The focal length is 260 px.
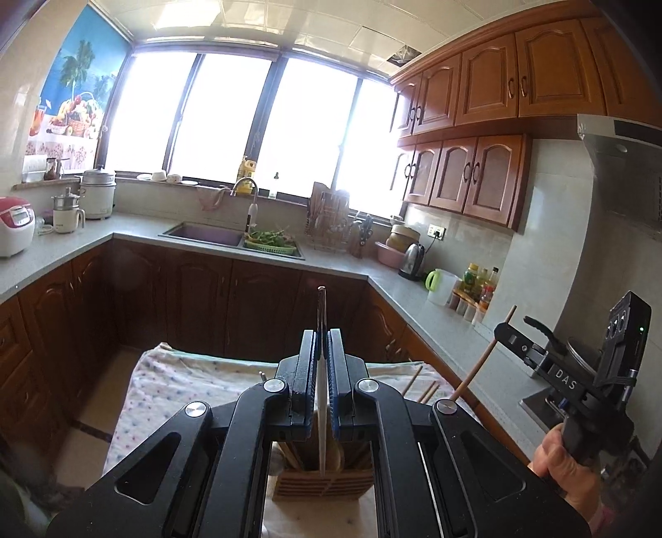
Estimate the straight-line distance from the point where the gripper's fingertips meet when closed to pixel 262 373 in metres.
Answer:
0.418

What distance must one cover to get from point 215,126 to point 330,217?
1.138 meters

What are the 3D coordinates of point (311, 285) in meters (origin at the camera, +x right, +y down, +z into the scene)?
(-0.035, 0.073, 1.323)

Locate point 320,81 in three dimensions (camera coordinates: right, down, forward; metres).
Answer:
(0.019, -1.497, 1.612)

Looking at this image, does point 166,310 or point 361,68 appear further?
point 361,68

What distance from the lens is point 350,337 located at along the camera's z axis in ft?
4.666

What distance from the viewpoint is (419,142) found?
1415 millimetres

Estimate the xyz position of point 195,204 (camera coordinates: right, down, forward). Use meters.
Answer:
(-0.838, -0.458, 1.554)

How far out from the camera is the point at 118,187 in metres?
1.385

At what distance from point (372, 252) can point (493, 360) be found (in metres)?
1.201

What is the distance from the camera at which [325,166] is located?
184.8 cm

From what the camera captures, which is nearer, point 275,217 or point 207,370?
point 207,370

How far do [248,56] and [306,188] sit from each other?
1.220 m

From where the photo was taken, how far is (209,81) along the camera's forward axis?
4.724 ft

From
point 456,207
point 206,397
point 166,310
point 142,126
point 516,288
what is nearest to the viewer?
point 206,397

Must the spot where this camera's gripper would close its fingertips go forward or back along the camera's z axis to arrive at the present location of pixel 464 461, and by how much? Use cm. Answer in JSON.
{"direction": "back", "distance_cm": 9.0}

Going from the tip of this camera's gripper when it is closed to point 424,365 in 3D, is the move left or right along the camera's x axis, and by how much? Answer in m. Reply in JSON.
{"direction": "right", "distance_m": 0.320}

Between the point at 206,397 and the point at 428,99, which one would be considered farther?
the point at 428,99

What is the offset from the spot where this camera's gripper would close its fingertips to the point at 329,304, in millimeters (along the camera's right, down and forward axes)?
(60, 142, 1247)

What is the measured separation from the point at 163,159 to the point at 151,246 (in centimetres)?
94.4

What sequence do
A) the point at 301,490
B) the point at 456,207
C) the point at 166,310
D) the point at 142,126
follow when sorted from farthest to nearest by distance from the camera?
the point at 142,126
the point at 166,310
the point at 456,207
the point at 301,490

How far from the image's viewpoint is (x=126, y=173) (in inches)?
58.01

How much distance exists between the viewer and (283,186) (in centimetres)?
181.6

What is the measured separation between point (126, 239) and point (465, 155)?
5.844ft

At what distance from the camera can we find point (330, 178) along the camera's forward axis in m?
1.880

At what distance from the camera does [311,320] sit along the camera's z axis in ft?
4.559

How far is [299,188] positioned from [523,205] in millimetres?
1502
